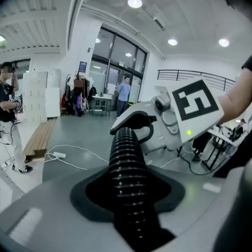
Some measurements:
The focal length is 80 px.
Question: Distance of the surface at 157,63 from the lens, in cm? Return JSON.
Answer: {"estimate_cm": 469.7}

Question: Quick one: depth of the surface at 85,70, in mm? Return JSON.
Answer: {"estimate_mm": 2579}

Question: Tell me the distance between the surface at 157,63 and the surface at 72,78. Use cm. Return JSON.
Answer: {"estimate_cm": 596.8}

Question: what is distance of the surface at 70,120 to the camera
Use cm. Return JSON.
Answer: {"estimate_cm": 214.4}

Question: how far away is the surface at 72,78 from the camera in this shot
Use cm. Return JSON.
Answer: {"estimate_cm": 213.3}

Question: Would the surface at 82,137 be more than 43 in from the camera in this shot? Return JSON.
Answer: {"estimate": true}

